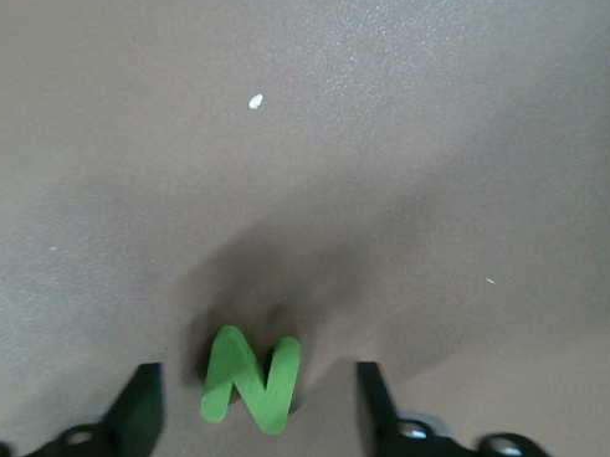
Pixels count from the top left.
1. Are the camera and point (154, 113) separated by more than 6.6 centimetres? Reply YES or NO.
YES.
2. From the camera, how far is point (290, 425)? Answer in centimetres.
Around 17.4 centimetres.
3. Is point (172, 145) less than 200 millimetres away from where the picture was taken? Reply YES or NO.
YES.
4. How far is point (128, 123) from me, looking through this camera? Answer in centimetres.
Around 15.4 centimetres.
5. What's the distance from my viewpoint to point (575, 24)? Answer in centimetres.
Around 15.1 centimetres.
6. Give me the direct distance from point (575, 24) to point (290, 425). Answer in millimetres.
Around 164 millimetres.
